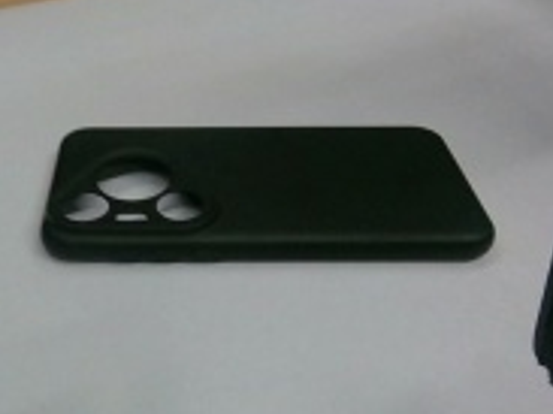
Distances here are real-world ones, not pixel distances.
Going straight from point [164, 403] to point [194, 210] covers 8 cm.
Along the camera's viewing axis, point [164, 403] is 19 cm out.
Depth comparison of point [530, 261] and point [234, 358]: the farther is point [530, 261].
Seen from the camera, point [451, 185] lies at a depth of 27 cm.
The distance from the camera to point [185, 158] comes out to 27 cm.
